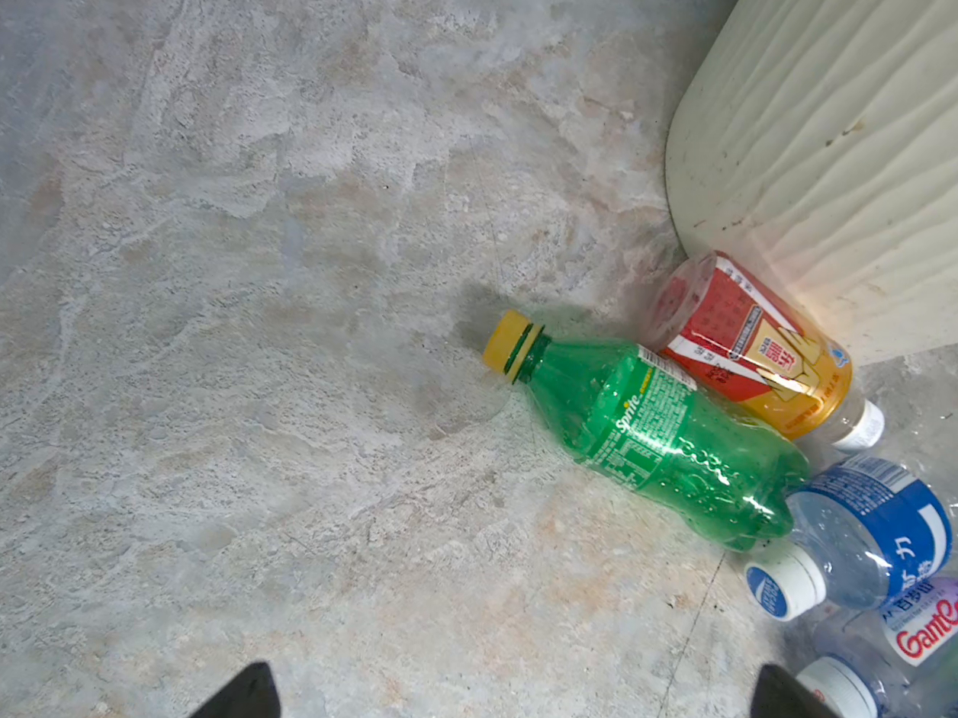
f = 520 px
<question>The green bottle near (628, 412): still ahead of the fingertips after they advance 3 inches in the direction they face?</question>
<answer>Yes</answer>
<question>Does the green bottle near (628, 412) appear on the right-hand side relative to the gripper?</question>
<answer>Yes</answer>
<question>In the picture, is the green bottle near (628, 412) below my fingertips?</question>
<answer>No</answer>
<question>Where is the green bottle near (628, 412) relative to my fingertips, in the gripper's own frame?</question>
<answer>Right by 2.1 inches / down by 0.9 inches / forward by 5.5 inches</answer>
